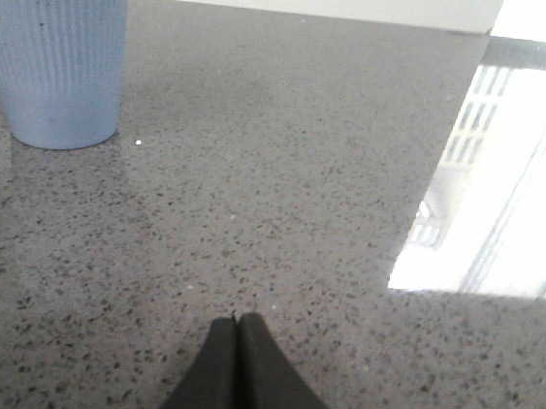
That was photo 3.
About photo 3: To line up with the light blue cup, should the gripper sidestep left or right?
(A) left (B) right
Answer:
(A) left
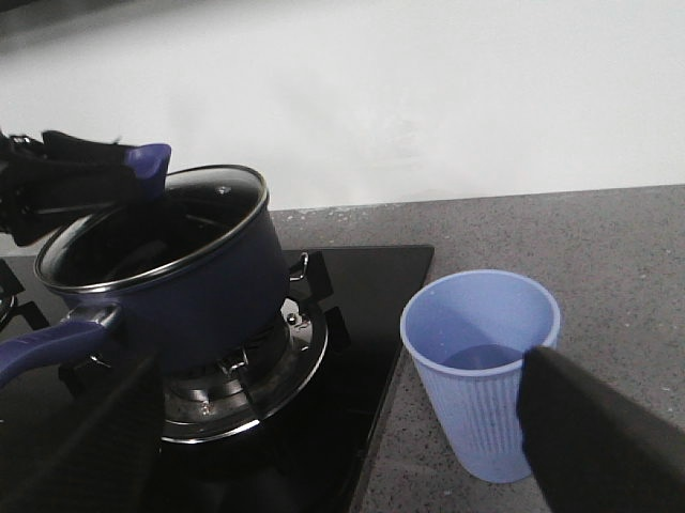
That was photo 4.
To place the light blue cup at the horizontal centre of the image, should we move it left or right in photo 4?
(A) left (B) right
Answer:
(A) left
